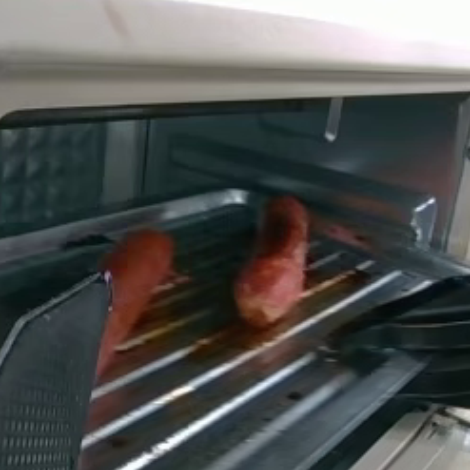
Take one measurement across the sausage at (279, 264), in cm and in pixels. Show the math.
Real span ≈ 2.0 cm
Edge pixels: (254, 254), (304, 274)
Apparent span = √((304 - 254)² + (274 - 254)²) = 54 px
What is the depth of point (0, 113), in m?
0.098
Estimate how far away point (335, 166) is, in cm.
39.3
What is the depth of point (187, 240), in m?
0.323
